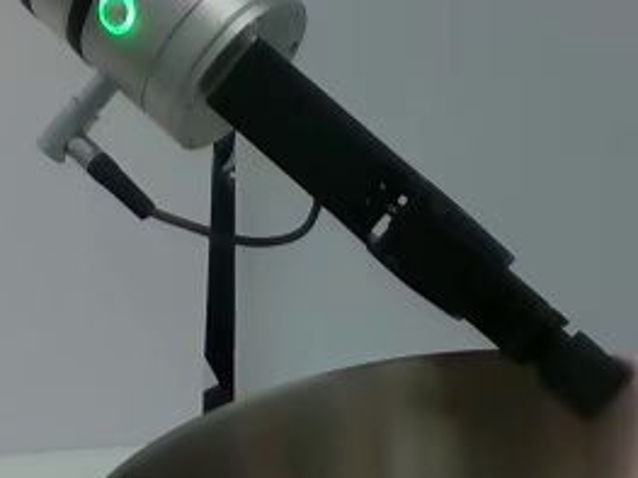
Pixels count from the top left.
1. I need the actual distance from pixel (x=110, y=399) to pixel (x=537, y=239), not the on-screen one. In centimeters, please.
about 32.9 cm
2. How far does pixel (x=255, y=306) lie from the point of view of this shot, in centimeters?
about 99.3 cm
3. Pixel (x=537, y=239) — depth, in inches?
about 30.1 in
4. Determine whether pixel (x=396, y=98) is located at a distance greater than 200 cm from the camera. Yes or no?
no
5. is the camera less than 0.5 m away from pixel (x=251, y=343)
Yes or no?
no
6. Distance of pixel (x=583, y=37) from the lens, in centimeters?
about 73.6 cm
